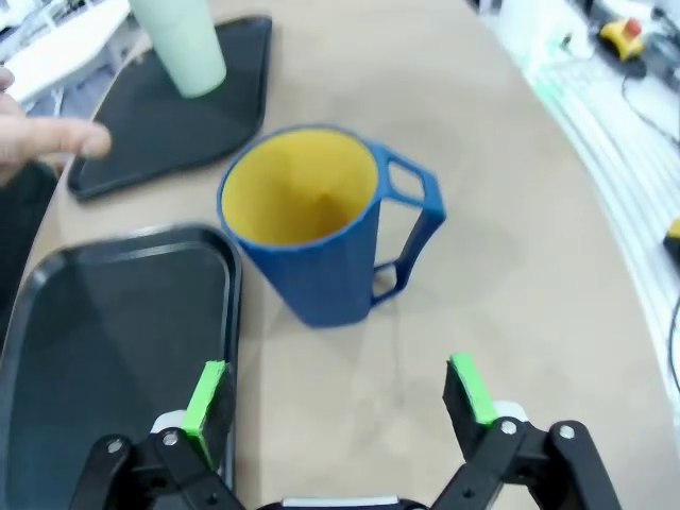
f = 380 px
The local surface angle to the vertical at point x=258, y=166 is 10 deg.
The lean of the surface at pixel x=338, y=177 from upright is 4 deg.
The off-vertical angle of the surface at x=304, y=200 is 5 deg.
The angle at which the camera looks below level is 58 deg.
